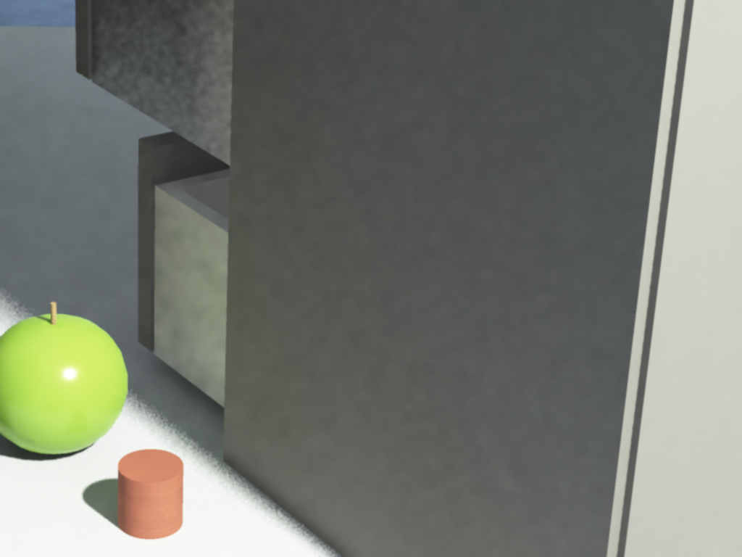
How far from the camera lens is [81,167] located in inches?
47.38

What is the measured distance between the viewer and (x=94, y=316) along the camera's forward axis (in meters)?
1.024

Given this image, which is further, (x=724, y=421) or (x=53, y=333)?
(x=53, y=333)

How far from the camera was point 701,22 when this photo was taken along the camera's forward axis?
2.014ft

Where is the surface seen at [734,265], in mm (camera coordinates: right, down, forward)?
(122, -4, 669)

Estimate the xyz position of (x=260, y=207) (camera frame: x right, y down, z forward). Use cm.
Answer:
(-4.6, -3.0, 82.7)

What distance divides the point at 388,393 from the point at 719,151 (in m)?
0.194

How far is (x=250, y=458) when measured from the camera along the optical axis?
88.1cm

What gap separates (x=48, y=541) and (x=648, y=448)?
28.2cm

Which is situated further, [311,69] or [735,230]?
[311,69]

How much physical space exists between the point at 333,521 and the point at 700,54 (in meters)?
0.300

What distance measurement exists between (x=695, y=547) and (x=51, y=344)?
306mm

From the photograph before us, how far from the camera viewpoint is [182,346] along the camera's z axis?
94.5cm

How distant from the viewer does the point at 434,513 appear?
0.773m

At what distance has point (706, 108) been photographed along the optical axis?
0.631 metres

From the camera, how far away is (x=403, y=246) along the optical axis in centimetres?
75.1

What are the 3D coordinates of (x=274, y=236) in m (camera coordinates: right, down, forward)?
(-0.040, -0.017, 0.824)

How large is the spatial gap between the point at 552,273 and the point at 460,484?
0.363 ft

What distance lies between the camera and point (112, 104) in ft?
4.274

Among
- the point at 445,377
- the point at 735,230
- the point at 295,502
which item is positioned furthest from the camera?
the point at 295,502

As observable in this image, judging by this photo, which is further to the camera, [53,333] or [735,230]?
[53,333]

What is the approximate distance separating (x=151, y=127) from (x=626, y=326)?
25.97 inches

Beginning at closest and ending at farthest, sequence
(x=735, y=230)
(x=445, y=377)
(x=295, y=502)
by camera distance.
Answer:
(x=735, y=230) → (x=445, y=377) → (x=295, y=502)
